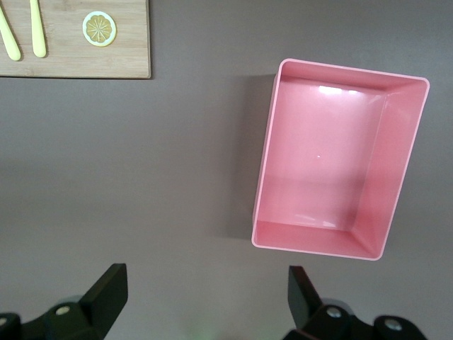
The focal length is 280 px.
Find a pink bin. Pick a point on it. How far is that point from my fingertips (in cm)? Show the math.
Where the fingertips would meet: pixel (210, 270), depth ≈ 16.4 cm
Pink bin: pixel (343, 123), depth ≈ 54.0 cm
Ahead = object depth − fingertip depth = 54.0 − 16.4 = 37.6 cm
Right of the fingertips ≈ 23.9 cm
Down from the fingertips ≈ -15.4 cm
Total distance = √(ahead² + right² + down²) = √(37.6² + 23.9² + (-15.4)²) = 47.1 cm
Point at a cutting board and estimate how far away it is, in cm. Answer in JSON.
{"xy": [71, 58], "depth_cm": 50.3}
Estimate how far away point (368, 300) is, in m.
0.633
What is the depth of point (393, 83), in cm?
47.0
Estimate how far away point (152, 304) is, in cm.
63.8
